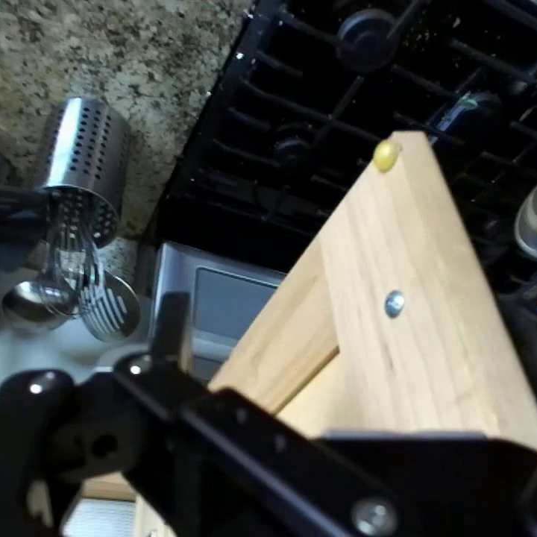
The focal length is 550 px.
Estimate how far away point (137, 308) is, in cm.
69.2
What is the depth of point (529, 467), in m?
0.087
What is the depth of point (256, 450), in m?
0.083
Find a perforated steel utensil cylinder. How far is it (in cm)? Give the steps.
Position in the image: (86, 142)
Endpoints: (36, 165), (124, 177)
Span in the image = √((124 − 36)² + (177 − 165)²) = 89 px
Actual span ≈ 10.8 cm
Depth = focal length × actual span ÷ span in the image = 550 × 10.8 ÷ 89 = 66.7 cm
